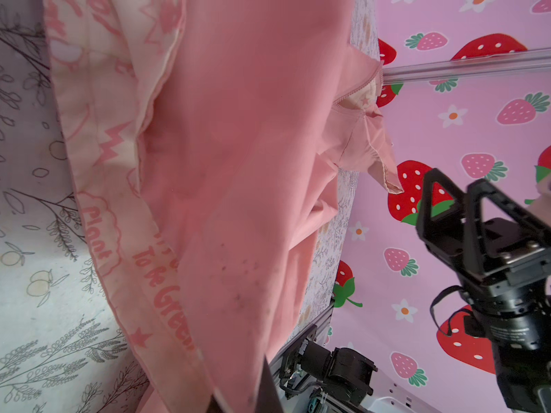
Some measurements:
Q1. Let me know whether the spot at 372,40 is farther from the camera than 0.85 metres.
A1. No.

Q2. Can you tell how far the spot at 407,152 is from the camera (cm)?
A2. 78 centimetres.

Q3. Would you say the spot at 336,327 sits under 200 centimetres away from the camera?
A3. Yes.

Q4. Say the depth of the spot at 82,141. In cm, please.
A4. 11 centimetres.

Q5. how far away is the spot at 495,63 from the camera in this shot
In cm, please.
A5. 70 centimetres.

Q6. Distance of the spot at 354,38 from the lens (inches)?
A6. 19 inches.

